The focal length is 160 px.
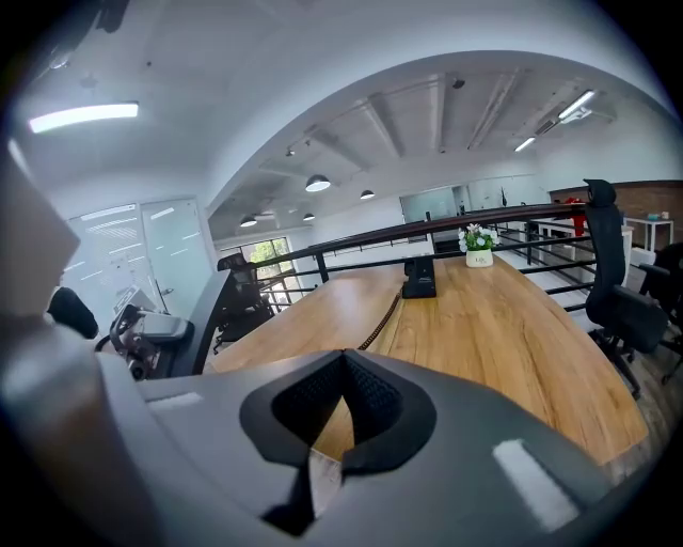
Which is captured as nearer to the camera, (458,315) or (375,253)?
(458,315)

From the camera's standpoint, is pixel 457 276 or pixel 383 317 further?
pixel 457 276

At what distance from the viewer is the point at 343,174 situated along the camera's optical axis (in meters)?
4.932

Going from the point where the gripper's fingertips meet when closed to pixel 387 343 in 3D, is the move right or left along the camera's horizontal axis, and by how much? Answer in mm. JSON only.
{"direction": "right", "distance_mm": 112}

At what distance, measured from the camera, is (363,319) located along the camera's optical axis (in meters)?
0.493

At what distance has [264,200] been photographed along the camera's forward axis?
496.1 centimetres

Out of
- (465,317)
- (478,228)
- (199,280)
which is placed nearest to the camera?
(465,317)

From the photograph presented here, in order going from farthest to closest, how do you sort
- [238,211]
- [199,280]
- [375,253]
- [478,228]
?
[375,253], [238,211], [199,280], [478,228]

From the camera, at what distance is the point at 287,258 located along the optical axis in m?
1.598

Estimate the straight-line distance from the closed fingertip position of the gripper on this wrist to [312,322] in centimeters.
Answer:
47.9

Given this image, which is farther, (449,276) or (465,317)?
(449,276)

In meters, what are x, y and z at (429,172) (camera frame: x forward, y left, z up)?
(4.389, -2.765, 3.229)

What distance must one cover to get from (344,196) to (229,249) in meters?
4.371

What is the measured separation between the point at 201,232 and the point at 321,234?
15.423 feet

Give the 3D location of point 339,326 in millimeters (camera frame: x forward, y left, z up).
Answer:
(489, 12, -168)

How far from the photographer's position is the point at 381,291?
0.673 metres

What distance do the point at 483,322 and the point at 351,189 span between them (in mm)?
6098

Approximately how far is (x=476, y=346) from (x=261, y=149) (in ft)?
6.930

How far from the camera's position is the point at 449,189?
447.6 centimetres

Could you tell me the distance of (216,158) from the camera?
5.953 ft

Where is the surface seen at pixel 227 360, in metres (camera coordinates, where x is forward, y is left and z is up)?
(0.409, 0.366, -0.278)

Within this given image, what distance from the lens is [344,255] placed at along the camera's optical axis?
6.537m

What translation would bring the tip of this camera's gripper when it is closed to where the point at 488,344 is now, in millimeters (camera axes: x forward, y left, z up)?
(145, -304, -95)

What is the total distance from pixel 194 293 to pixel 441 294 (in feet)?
9.927

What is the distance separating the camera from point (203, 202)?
2.059 metres

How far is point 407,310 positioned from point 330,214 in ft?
20.753

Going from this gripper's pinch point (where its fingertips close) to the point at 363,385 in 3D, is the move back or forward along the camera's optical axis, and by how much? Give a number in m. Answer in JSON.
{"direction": "back", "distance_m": 0.026}
